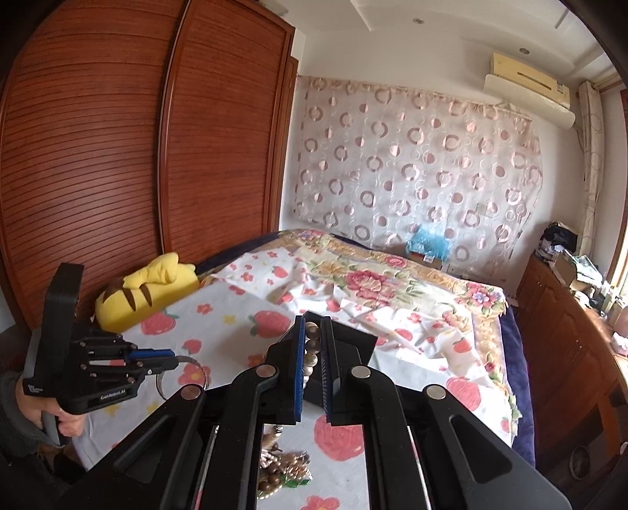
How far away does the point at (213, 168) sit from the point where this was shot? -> 970 millimeters
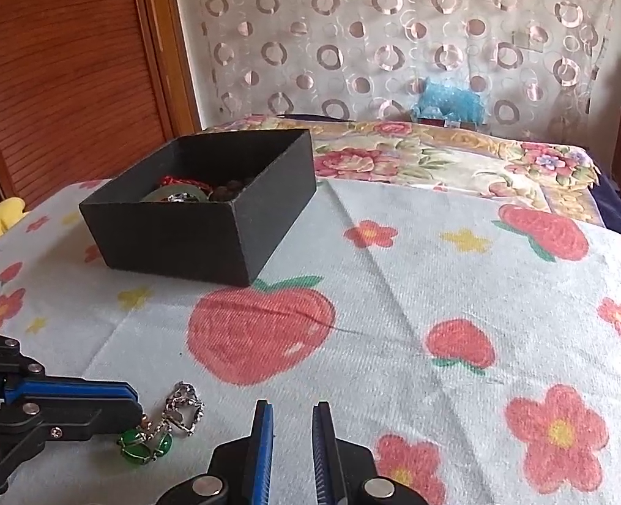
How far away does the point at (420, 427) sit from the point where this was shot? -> 136 millimeters
